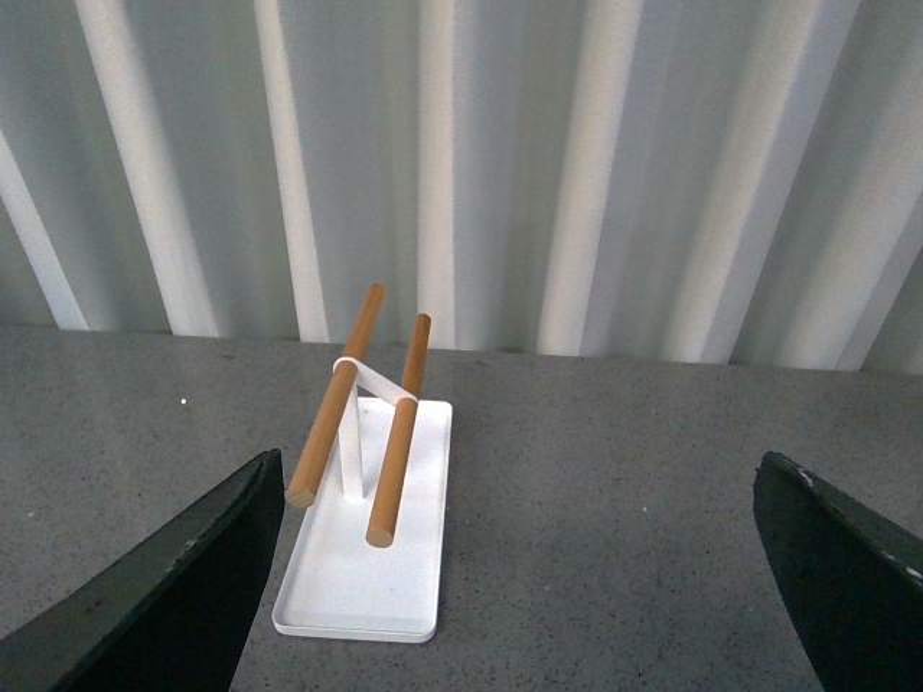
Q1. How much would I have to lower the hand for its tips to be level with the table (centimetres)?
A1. I'd estimate 29 cm.

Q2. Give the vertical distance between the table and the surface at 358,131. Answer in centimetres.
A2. Its height is 24 cm.

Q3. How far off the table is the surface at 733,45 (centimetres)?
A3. Its height is 34 cm.

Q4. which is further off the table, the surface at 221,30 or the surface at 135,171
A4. The surface at 221,30 is higher.

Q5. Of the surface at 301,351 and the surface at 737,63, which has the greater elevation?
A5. It's the surface at 737,63.

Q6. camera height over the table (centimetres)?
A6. It's 36 cm up.

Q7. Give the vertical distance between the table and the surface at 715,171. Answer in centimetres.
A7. It's 22 cm up.

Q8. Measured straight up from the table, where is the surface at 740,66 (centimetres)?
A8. Its height is 32 cm.

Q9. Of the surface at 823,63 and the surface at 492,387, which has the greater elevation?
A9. The surface at 823,63 is higher.

